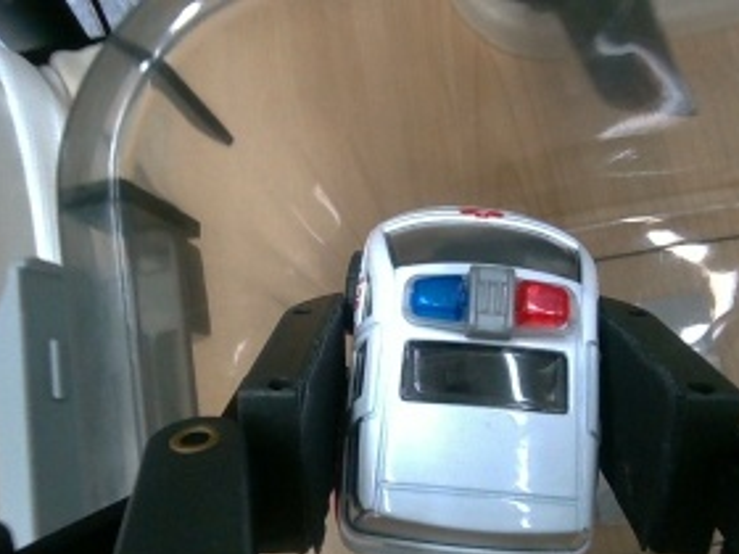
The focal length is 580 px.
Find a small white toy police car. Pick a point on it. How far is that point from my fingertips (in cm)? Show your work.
Where the fingertips would meet: pixel (450, 348), depth ≈ 11.2 cm
Small white toy police car: pixel (471, 439), depth ≈ 8.3 cm
Ahead = object depth - fingertip depth = 8.3 - 11.2 = -2.9 cm
Right of the fingertips ≈ 0.1 cm
Down from the fingertips ≈ 1.1 cm
Total distance = sqrt(ahead^2 + right^2 + down^2) = sqrt((-2.9)^2 + 0.1^2 + 1.1^2) = 3.1 cm
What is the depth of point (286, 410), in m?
0.071
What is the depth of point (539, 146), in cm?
21.0
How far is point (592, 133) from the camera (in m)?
0.209
